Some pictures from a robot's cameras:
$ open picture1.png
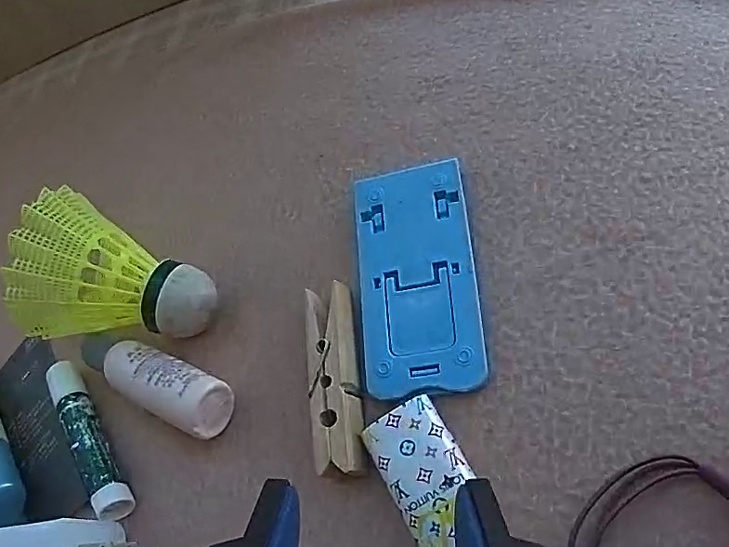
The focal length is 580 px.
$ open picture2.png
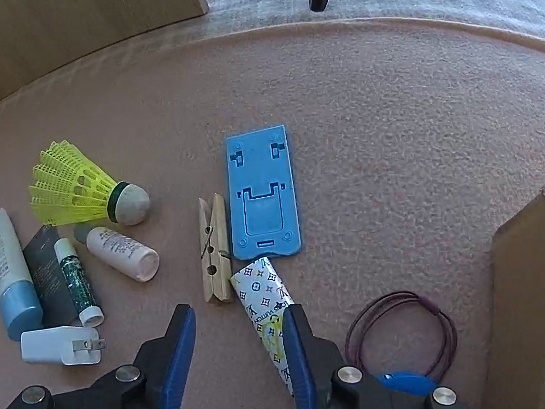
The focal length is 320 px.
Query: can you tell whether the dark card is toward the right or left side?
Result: Left.
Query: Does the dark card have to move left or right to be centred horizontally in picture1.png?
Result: Right.
